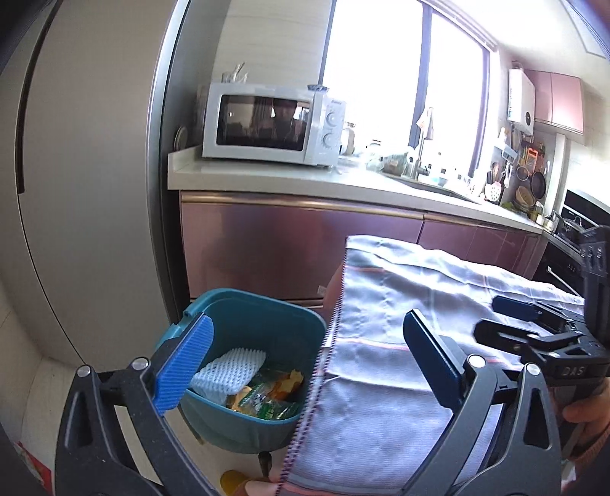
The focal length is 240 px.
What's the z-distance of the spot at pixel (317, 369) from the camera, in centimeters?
About 19.8 cm.

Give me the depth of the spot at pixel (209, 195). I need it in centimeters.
About 52.2 cm.

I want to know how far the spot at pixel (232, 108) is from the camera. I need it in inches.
About 24.0 in.

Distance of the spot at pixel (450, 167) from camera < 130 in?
Yep.

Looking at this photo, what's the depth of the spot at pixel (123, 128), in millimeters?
About 315 mm.

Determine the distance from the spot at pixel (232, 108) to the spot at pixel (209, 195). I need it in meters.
About 0.317 m.

